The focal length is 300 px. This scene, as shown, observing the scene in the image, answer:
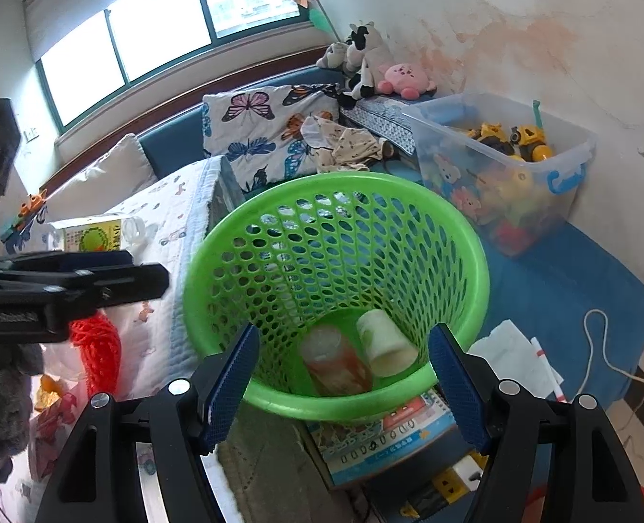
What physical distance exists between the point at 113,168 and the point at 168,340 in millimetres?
1195

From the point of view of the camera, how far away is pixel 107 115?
4.707 ft

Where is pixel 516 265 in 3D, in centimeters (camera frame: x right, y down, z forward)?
(41.6, 1.1, 54.0)

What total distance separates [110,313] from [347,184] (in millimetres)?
331

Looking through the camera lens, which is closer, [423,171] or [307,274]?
[307,274]

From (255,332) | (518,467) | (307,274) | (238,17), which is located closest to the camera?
(518,467)

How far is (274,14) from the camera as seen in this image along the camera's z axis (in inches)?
59.89

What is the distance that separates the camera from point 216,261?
0.959 ft

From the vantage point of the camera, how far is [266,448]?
0.674 ft

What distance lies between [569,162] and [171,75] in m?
2.086

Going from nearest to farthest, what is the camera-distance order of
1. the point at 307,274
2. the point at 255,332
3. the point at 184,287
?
the point at 255,332 → the point at 184,287 → the point at 307,274

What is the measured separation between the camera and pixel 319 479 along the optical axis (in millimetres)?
287

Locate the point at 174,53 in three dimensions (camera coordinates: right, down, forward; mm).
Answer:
(-1061, -1416, 1492)

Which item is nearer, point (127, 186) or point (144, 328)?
point (144, 328)

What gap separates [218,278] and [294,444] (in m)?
0.196

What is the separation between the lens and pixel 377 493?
32.1cm

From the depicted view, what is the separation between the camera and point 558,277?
47.7cm

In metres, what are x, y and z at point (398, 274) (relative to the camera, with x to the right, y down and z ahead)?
(0.102, 0.018, 0.386)

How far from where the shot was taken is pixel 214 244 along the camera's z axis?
0.294 m

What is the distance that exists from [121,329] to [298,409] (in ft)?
0.751

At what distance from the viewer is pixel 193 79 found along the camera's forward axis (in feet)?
5.021

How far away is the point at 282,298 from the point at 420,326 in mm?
192
